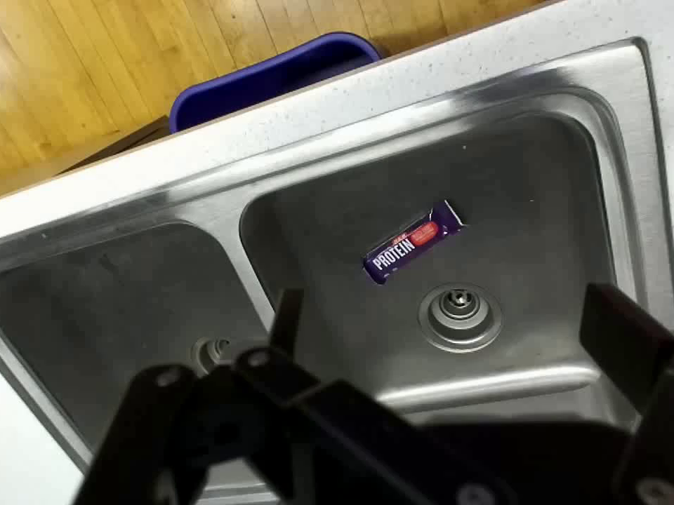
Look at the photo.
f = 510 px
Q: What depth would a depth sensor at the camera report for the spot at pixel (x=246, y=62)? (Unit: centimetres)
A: 132
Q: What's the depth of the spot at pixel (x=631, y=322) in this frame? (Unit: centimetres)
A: 13
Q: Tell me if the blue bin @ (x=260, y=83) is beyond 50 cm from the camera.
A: yep
